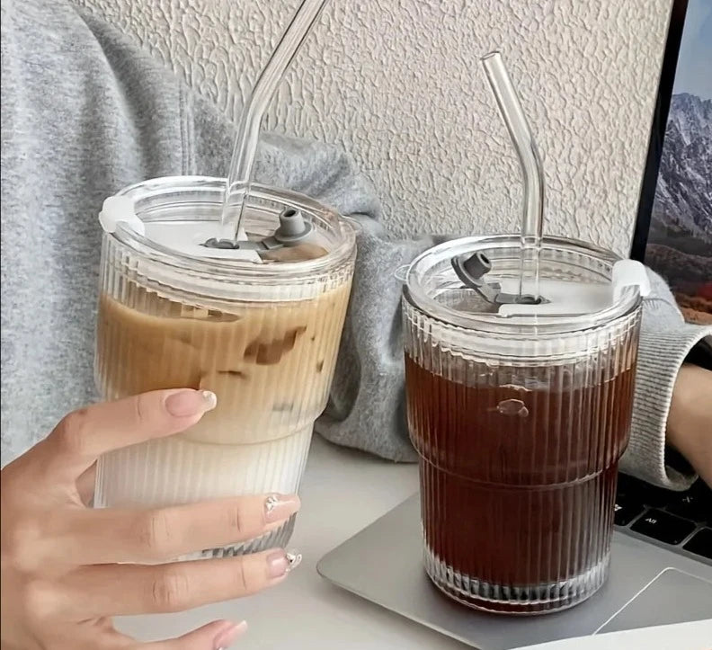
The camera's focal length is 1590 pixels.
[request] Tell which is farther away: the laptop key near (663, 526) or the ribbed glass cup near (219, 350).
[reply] laptop key
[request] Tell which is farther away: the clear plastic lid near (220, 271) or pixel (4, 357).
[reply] pixel (4, 357)
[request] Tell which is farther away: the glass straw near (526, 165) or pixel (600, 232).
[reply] pixel (600, 232)
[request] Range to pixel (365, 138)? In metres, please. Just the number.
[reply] 0.746
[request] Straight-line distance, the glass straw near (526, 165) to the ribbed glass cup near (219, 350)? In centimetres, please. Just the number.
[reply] 13.1
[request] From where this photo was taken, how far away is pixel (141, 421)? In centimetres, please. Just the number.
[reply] 51.3
